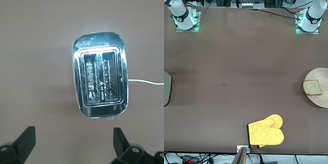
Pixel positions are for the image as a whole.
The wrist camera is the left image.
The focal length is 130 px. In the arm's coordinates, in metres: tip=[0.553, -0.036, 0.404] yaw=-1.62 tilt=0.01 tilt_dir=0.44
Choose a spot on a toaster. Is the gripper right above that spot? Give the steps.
Toaster: at (99, 76)
Spot straight below the gripper: (80, 94)
Gap right in the image ≈ 0.055 m
Gap up in the image ≈ 0.052 m
Image right, in the arm's axes = (cos(yaw), sin(yaw)) = (cos(-1.62), sin(-1.62)) = (-0.049, -0.999)
Image up, in the arm's axes = (-sin(yaw), cos(yaw)) = (0.999, -0.049)
Move = gap right × image right + gap up × image up = 0.055 × (-0.049, -0.999) + 0.052 × (0.999, -0.049) = (0.049, -0.057) m
Target = tip + move = (0.553, -0.036) + (0.049, -0.057) = (0.602, -0.093) m
Length of the move = √(0.049² + (-0.057)²) = 0.075 m
Lined up (within 0.02 m)? 0.075 ≥ 0.02, so no
